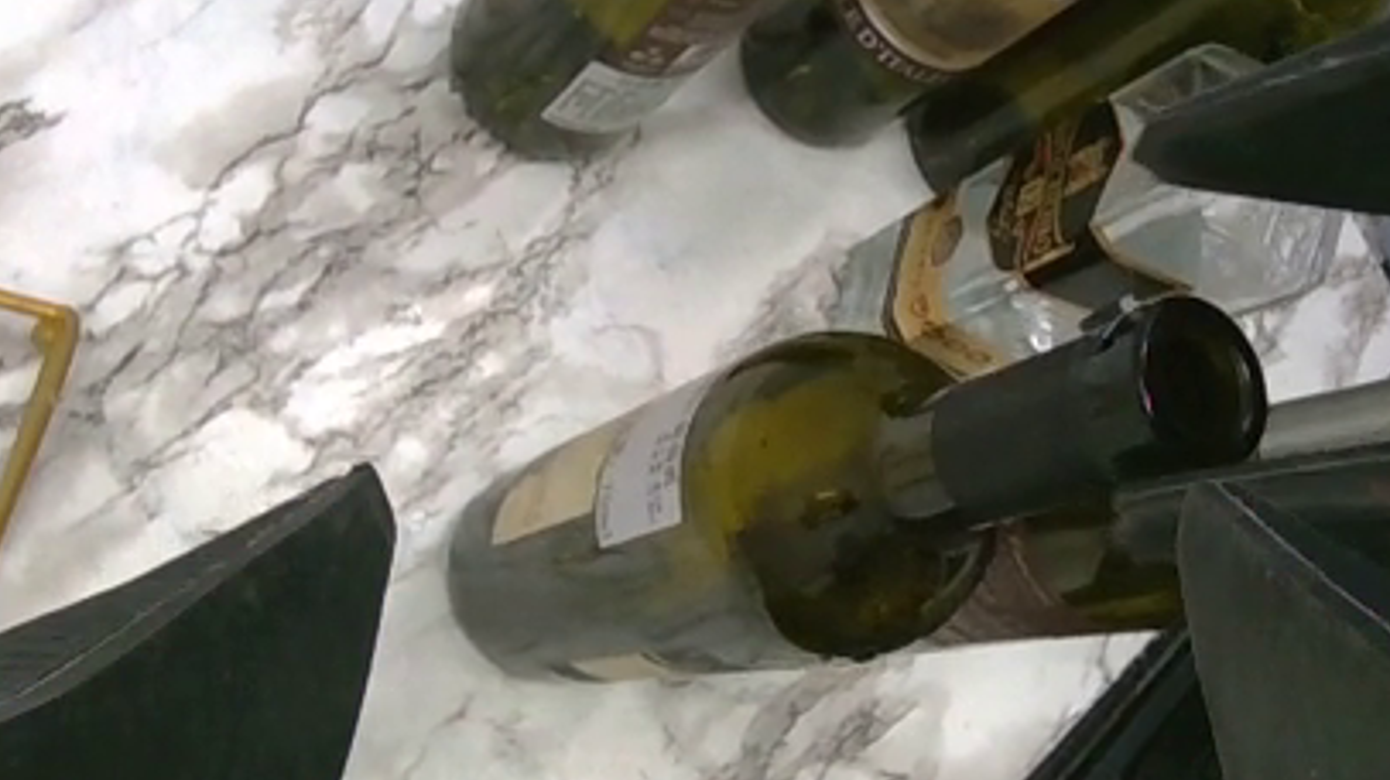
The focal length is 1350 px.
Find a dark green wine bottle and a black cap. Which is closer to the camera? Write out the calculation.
Dark green wine bottle: at (799, 511), depth ≈ 27.3 cm
Black cap: at (1155, 395), depth ≈ 20.6 cm
Comparison: 20.6 < 27.3
Answer: black cap
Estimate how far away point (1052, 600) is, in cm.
36.2
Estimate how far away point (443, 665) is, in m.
0.422
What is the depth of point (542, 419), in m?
0.461
